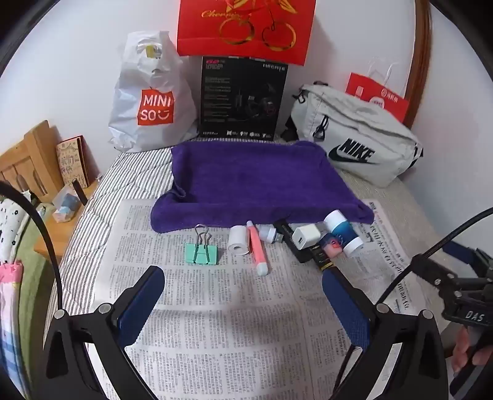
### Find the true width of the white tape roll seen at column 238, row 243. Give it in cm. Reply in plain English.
A grasp on the white tape roll seen at column 238, row 243 requires a jaw opening of about 2.7 centimeters.

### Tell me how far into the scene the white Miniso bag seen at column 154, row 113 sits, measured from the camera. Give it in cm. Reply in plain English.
Measured from the camera, the white Miniso bag seen at column 154, row 113 is 33.7 centimeters away.

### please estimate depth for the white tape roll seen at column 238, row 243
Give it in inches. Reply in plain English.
The white tape roll seen at column 238, row 243 sits 9.5 inches from the camera.

